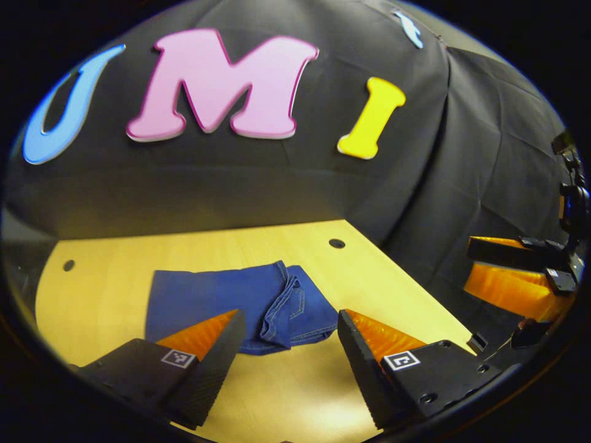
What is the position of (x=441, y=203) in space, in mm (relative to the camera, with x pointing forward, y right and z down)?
(643, 585, -87)

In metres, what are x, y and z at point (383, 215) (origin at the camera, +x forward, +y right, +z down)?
(0.788, 0.370, -0.030)

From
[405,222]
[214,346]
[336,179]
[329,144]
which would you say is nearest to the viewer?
[214,346]

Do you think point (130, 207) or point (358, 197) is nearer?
point (130, 207)

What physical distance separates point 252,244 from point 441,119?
2.914 feet

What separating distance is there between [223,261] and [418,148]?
2.564 feet

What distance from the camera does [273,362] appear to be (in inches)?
10.11

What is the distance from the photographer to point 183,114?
0.966 feet

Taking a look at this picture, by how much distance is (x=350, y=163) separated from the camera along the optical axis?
58.7cm

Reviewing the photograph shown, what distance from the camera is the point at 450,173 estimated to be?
58.3cm

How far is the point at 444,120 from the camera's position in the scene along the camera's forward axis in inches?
20.48

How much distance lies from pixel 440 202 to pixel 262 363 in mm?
836

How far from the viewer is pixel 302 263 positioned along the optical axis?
519 millimetres

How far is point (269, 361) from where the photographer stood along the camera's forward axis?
0.257m

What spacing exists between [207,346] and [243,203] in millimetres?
489

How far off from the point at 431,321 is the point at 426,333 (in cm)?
5.2

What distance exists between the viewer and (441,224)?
654 mm

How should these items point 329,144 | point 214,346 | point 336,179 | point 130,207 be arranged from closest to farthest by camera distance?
point 214,346
point 130,207
point 329,144
point 336,179

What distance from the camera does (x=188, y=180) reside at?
0.412 meters

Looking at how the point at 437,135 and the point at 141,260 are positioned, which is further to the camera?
the point at 437,135

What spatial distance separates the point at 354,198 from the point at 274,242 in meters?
0.347

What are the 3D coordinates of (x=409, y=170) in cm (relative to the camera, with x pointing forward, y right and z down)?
(65.5, 43.5, -22.5)

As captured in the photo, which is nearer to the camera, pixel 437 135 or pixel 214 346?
pixel 214 346
